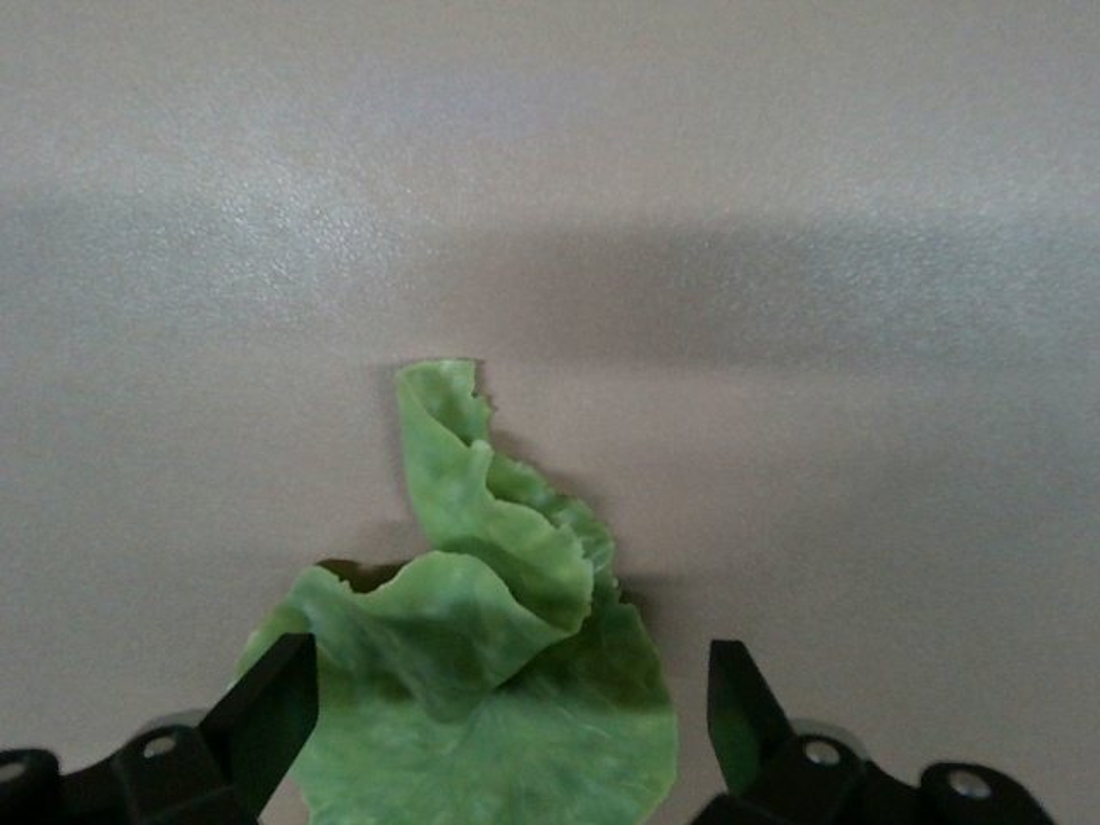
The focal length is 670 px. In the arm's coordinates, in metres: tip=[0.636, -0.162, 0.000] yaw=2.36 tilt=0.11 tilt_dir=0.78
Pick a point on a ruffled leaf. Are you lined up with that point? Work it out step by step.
Ruffled leaf: pixel (490, 690)
Where the gripper would land: (513, 671)
Offset right in the picture ≈ -0.005 m
Offset up in the picture ≈ -0.001 m
Picture right, in the arm's axes = (cos(yaw), sin(yaw)) = (cos(2.36), sin(2.36)) = (-0.710, 0.704)
Picture up, in the arm's axes = (-sin(yaw), cos(yaw)) = (-0.704, -0.710)
Move = offset right * picture right + offset up * picture up = -0.005 * (-0.710, 0.704) + (-0.001) * (-0.704, -0.710) = (0.004, -0.003) m
New position = tip + move = (0.636, -0.162) + (0.004, -0.003) = (0.640, -0.165) m
Length of the move = sqrt(0.004^2 + (-0.003)^2) = 0.005 m
Lined up (within 0.02 m)? 0.005 < 0.02, so yes
